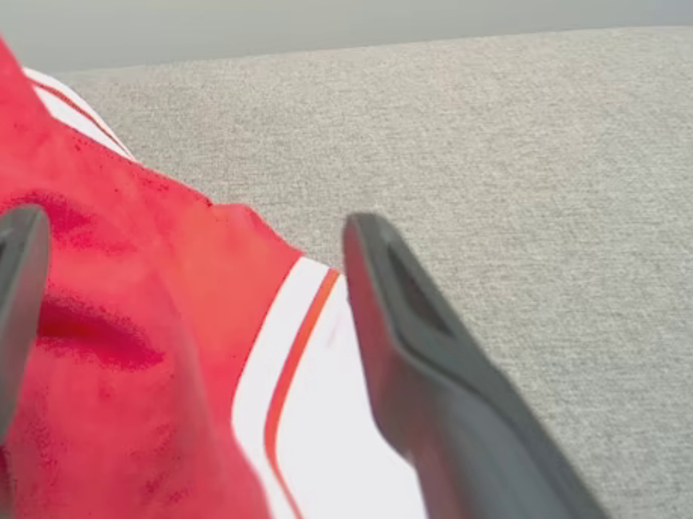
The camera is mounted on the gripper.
Operator: Quick one: depth of the point at (346, 128)?
Robot: About 35.0 cm
Operator: Which one is more in the foreground, the point at (455, 489) or the point at (654, 491)?
Robot: The point at (455, 489)
Operator: Give me the range from the camera to the point at (474, 432).
Robot: About 7.9 cm
Operator: Range to the point at (579, 156)?
Robot: About 34.1 cm
Operator: What depth does the camera see the point at (408, 358) at?
Robot: About 8.6 cm
Operator: what's the real distance the point at (579, 156) to the point at (258, 178)
Robot: About 13.6 cm
Operator: Less than 60 cm from the camera: is that where the point at (258, 178) is? (Y/N)
Robot: Y
Operator: Roughly how far is the point at (654, 491) from the point at (346, 128) in the actual scene?
Robot: About 19.1 cm
